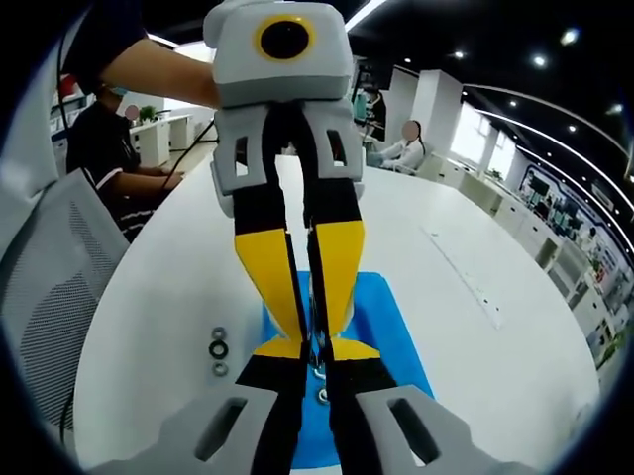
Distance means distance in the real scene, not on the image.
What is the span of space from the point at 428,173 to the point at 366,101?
2.511 m

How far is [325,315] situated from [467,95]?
5.591 m

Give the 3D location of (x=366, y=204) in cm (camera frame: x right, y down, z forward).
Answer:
(11.6, -9.3, 49.6)

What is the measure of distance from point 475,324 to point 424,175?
3.951m

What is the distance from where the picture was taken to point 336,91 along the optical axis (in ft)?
0.335

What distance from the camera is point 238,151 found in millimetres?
99

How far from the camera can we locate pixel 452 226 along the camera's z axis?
0.508m

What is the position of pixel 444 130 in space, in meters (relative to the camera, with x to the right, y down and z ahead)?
(2.518, -2.253, 3.203)

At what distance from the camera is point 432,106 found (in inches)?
114.37

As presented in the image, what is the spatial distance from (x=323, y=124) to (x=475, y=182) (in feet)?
10.511

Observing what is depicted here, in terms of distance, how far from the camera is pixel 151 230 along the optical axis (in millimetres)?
278

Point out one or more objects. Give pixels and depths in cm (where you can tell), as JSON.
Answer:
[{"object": "thin metal tweezers", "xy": [317, 346]}, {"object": "container", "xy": [386, 328], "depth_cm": 18.7}, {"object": "table washers", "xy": [219, 348], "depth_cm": 16.7}]

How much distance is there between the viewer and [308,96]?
0.104m

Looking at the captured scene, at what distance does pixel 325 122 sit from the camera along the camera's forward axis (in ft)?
0.347

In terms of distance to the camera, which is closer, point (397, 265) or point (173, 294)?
point (173, 294)

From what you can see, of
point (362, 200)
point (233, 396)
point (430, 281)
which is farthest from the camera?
point (362, 200)

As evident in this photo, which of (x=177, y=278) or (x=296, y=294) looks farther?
(x=177, y=278)

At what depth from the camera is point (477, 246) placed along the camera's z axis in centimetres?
44.3
